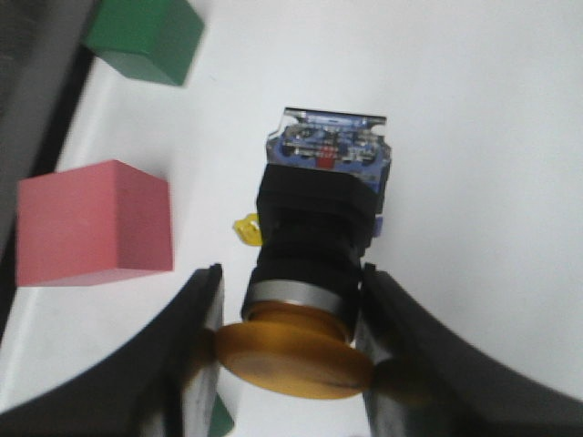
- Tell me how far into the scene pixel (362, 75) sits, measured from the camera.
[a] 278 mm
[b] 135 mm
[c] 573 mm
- [a]
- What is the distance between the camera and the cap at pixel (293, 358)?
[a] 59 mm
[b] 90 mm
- [b]
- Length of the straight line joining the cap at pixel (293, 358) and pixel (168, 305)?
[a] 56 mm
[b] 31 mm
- [b]
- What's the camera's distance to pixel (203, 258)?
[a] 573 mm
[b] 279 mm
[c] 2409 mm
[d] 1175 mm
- [b]
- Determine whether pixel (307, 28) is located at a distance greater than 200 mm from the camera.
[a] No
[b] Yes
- [b]
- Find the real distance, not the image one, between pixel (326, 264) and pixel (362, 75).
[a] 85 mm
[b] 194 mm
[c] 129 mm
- [b]
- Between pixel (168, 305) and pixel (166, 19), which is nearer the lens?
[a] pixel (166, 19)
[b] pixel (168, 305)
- [b]
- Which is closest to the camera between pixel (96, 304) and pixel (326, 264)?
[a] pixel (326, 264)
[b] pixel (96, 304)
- [a]
